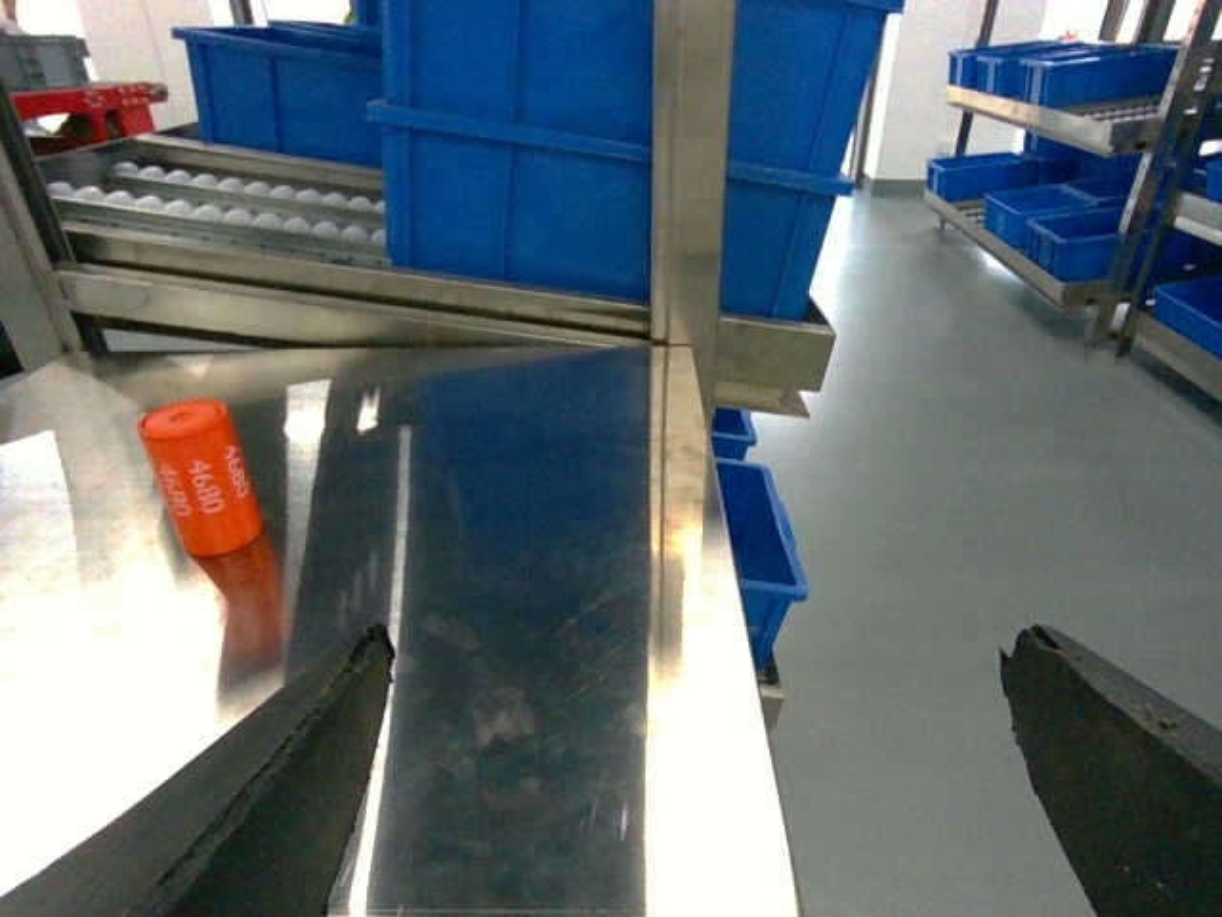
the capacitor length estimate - 3.6 inches
